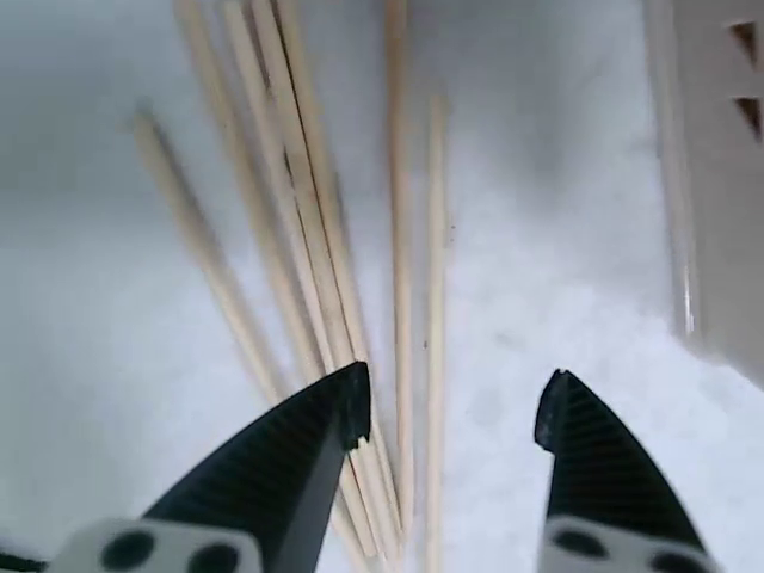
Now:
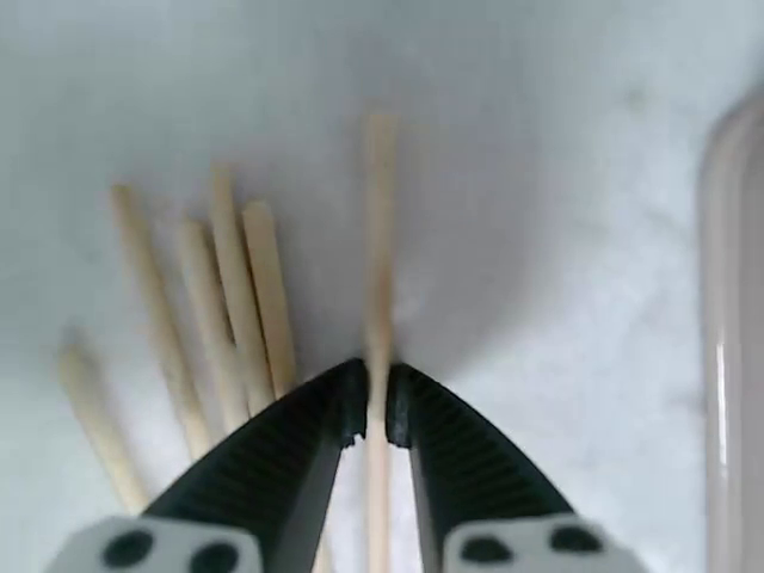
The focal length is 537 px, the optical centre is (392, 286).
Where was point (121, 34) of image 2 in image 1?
out of view
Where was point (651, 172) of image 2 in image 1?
out of view
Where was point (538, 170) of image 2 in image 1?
out of view
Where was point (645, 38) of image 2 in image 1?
out of view
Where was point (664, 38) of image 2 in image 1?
out of view
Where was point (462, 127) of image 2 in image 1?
out of view
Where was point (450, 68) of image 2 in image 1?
out of view
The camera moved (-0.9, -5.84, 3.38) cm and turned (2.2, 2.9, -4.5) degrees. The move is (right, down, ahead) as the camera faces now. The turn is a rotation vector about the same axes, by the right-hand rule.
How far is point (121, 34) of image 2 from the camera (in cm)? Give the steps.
Match in image 1: out of view, so can't triangulate
Depth by eye ≈ 10.9 cm
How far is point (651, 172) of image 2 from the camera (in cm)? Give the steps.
Match in image 1: out of view, so can't triangulate
Depth by eye ≈ 11.8 cm
